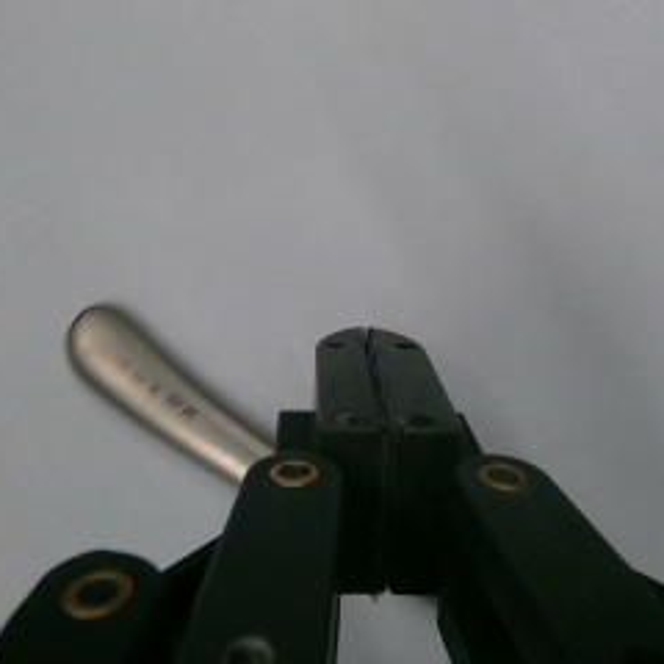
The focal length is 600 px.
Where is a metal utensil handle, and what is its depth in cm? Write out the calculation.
Location: (164, 397)
Edge pixels: (142, 419), (183, 373)
Size in the image = √((183 - 142)² + (419 - 373)²) = 62 px
Real size ≈ 1.3 cm
Distance = focal length × real size / size in the image = 600 × 1.3 / 62 = 12.6 cm
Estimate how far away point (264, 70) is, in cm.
16.1
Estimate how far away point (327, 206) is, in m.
0.148
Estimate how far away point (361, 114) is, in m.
0.154
